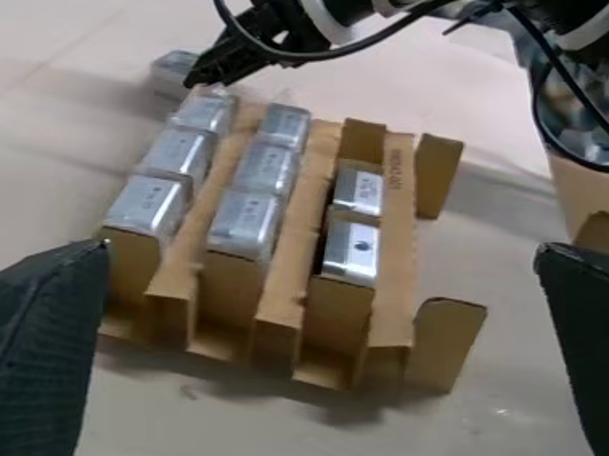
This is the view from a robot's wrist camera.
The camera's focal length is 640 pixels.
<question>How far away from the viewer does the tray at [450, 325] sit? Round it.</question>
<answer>Somewhere near 25 centimetres.</answer>
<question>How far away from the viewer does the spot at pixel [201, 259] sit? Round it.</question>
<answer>Somewhere near 27 centimetres.</answer>
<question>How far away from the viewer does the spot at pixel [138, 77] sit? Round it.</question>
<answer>Somewhere near 49 centimetres.</answer>
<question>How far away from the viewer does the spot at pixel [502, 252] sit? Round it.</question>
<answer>Somewhere near 38 centimetres.</answer>
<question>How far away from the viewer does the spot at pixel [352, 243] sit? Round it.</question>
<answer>Somewhere near 27 centimetres.</answer>
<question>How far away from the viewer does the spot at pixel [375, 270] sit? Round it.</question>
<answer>Somewhere near 26 centimetres.</answer>
